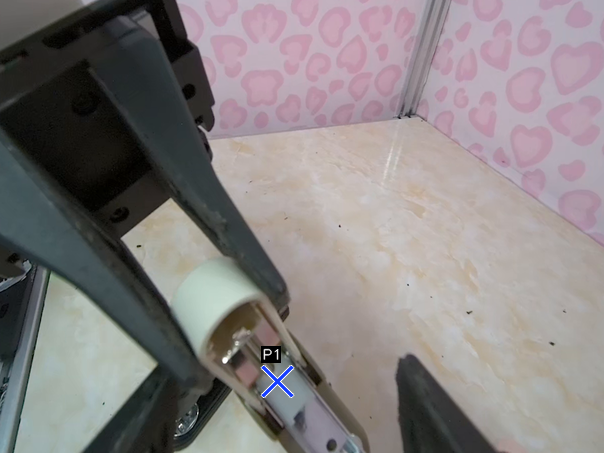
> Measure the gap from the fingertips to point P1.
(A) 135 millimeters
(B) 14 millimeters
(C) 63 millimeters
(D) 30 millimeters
D
